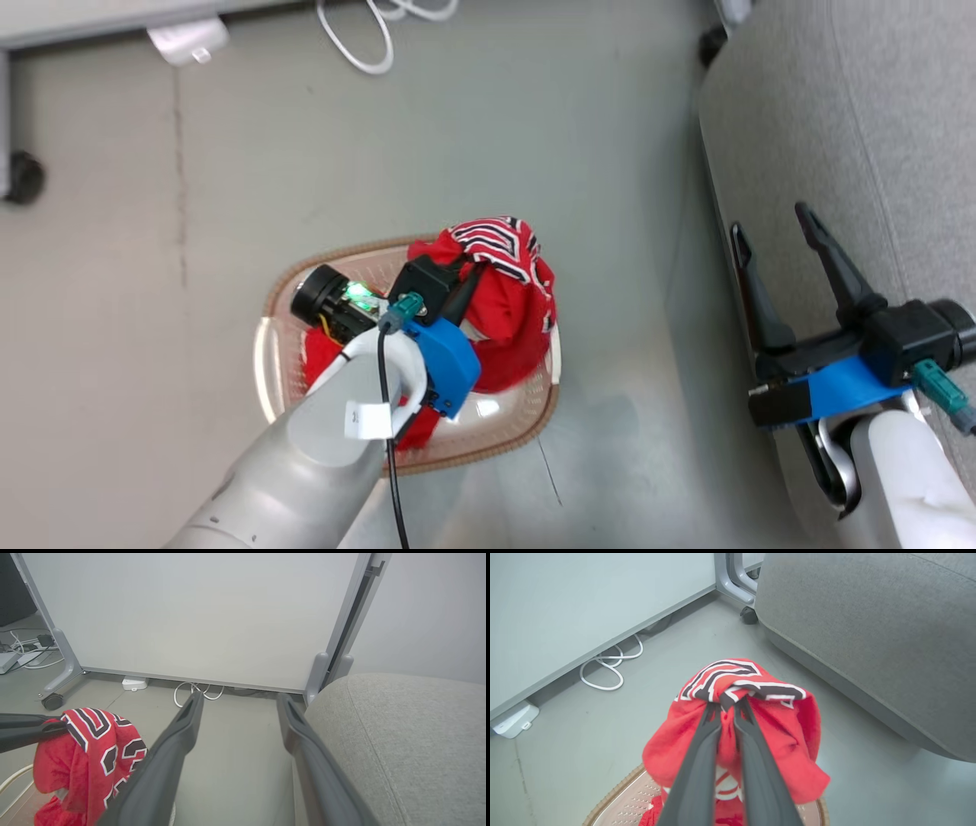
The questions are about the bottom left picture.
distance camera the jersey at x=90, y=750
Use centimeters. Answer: 17.6 centimeters.
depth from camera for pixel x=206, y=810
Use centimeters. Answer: 43.7 centimeters.
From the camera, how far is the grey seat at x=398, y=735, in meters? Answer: 0.203 meters.
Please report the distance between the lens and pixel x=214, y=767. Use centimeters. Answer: 52.3 centimeters.
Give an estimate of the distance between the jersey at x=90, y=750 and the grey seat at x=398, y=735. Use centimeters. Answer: 32.6 centimeters.
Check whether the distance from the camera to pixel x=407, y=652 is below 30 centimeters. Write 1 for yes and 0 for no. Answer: 0
